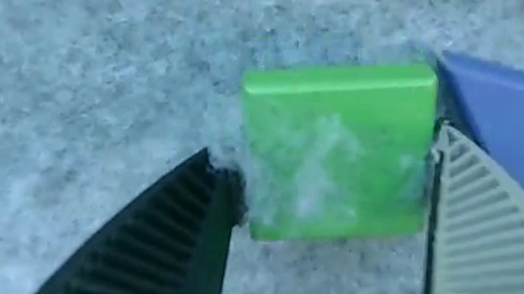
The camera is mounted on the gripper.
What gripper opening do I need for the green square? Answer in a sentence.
Width-wise, the green square comes in at 3.5 cm.
